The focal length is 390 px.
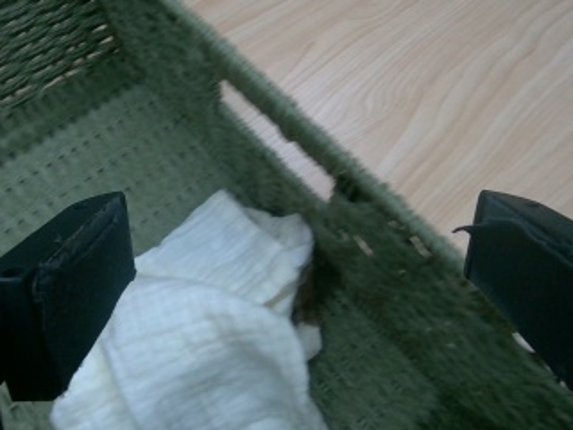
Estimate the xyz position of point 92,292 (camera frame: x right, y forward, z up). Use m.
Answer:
(-0.039, 0.076, -0.016)

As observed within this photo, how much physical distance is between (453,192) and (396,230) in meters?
0.149

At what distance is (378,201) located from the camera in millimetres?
144

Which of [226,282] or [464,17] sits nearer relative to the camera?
[226,282]

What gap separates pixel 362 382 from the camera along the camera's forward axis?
222mm

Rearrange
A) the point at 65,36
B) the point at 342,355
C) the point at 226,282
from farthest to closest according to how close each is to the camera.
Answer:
the point at 65,36 → the point at 342,355 → the point at 226,282

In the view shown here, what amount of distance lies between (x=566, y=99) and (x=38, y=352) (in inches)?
15.10

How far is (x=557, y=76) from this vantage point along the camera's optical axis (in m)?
0.326

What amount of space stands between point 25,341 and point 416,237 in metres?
0.120

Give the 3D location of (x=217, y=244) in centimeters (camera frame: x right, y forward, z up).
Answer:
(-3.9, 21.8, -1.7)

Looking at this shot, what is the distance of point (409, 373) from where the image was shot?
22.5 cm

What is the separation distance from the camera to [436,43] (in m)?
0.335

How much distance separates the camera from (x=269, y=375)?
18.3 centimetres

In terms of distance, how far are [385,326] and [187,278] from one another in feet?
0.378

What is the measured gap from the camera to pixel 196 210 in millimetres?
232

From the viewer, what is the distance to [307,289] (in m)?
0.216

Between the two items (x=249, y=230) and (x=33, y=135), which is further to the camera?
(x=33, y=135)
